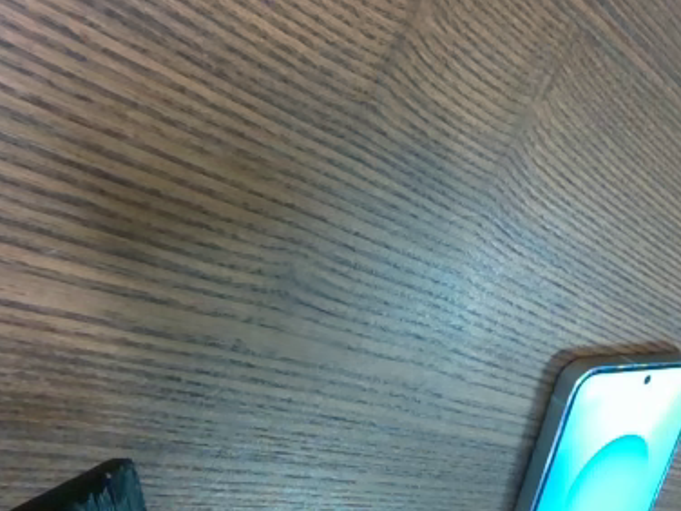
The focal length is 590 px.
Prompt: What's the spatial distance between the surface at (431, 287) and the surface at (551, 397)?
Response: 0.062 m

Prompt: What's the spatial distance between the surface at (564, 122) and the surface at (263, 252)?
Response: 0.078 m

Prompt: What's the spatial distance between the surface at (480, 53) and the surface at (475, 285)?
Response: 0.053 m

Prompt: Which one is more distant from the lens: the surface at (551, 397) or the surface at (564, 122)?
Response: the surface at (551, 397)

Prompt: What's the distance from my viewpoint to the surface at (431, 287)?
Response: 0.134 m

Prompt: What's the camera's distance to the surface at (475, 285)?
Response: 0.140 m

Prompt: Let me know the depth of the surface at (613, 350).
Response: 0.174 m

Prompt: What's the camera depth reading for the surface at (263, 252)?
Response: 0.114 m

